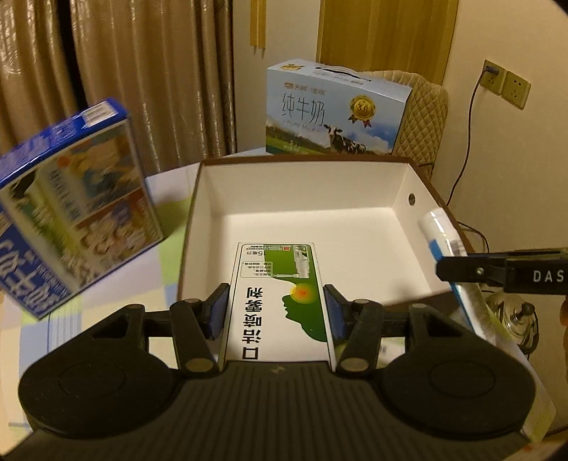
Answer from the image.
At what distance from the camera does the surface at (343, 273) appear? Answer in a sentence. The camera is 37.9 centimeters from the surface at (343, 273).
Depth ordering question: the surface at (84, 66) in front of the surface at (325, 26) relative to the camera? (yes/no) No.
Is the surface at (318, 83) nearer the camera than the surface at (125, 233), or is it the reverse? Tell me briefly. the surface at (125, 233)
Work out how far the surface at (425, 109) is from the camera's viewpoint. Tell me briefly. Around 66.0 centimeters.
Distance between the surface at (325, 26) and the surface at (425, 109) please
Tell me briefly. About 41.1 centimeters.
